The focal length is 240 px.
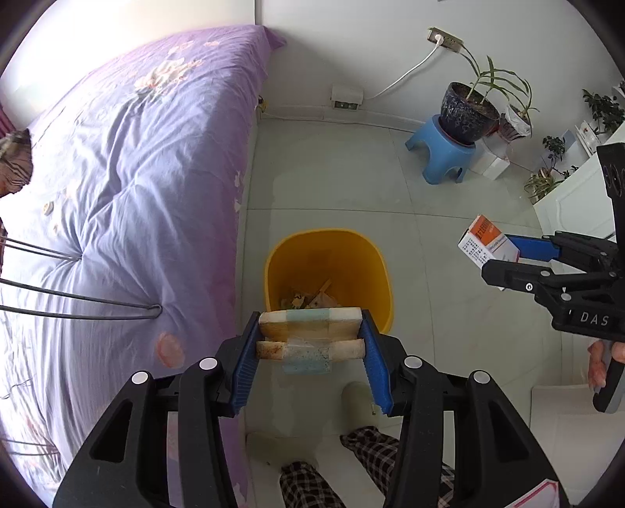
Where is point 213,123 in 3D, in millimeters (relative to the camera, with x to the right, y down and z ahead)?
(-176, -239, 357)

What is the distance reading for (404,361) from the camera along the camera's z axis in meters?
0.076

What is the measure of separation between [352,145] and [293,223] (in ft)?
1.607

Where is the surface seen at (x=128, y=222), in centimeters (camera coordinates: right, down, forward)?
(-27.6, -5.2, 28.4)

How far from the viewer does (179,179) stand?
30.4cm

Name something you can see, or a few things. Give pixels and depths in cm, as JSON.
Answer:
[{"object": "potted plant", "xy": [469, 112], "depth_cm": 61.8}, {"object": "blue stool", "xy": [442, 157], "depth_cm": 84.8}, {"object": "yellow trash bin", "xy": [375, 274], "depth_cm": 44.0}, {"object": "purple bed", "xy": [117, 176], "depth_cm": 32.4}]

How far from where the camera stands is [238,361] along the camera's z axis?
3.16 inches

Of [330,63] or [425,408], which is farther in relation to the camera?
[330,63]

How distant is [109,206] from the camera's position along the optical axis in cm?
30.0

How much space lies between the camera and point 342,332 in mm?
108

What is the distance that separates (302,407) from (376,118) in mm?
1274

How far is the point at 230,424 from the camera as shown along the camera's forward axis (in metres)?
0.278

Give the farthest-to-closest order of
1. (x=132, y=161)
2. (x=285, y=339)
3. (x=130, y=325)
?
1. (x=132, y=161)
2. (x=130, y=325)
3. (x=285, y=339)

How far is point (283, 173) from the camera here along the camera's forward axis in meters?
0.914

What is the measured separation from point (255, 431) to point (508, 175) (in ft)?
6.232

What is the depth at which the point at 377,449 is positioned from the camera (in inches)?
15.84

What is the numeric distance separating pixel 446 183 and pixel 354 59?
0.707 metres

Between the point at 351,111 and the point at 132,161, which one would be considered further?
the point at 351,111
